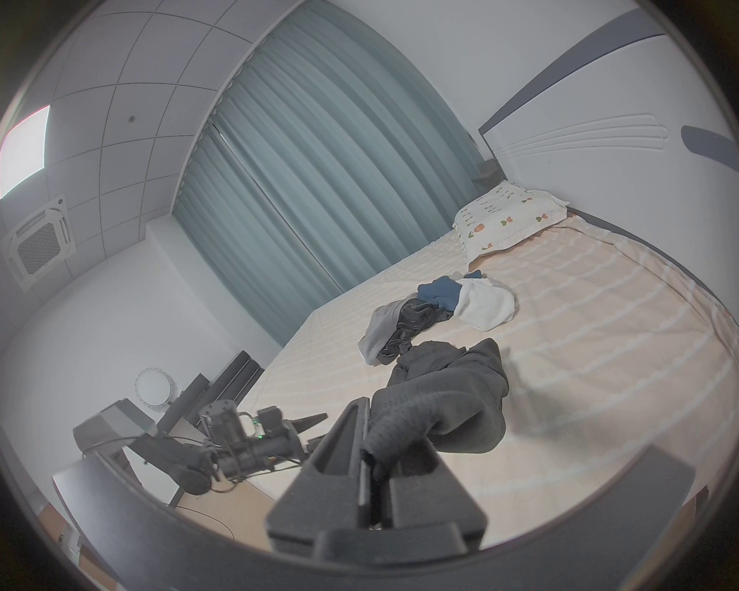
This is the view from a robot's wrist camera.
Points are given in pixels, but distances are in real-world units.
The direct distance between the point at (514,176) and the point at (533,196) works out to 0.36 meters.
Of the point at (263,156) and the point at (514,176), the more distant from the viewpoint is the point at (263,156).
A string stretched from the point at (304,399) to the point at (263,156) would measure 2.04 meters.
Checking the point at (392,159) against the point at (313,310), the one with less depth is the point at (392,159).
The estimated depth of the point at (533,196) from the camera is 0.59 meters.
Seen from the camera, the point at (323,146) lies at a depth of 1.39 meters.
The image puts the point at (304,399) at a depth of 0.72 meters.
